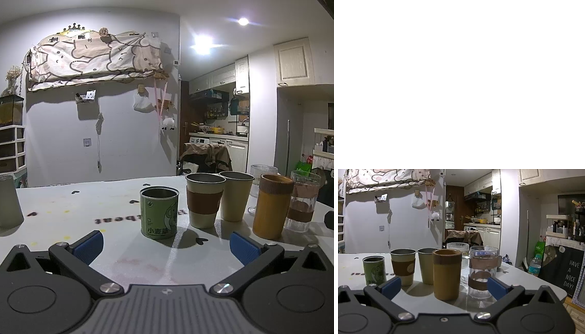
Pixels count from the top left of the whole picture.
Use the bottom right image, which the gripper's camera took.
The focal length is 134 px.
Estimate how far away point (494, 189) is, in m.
2.120
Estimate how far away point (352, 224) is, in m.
1.165
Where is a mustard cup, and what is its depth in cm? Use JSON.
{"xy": [446, 274], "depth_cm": 29.5}
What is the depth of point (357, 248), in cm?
121.8
